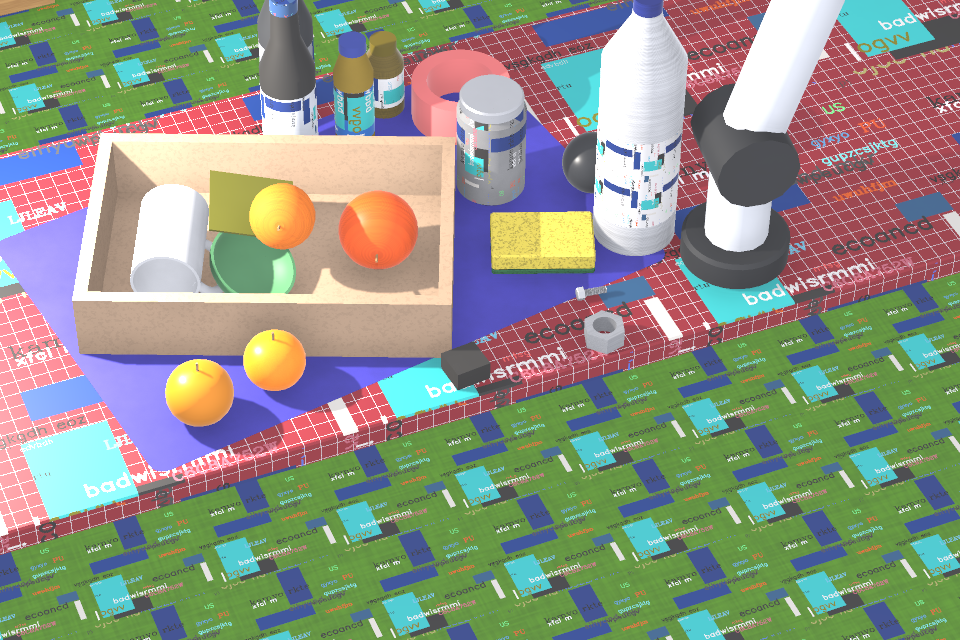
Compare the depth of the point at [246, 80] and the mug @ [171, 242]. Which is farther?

The point at [246, 80].

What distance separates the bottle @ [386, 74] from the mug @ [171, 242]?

Around 0.37 m.

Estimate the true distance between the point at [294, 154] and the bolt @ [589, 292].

Around 0.35 m.

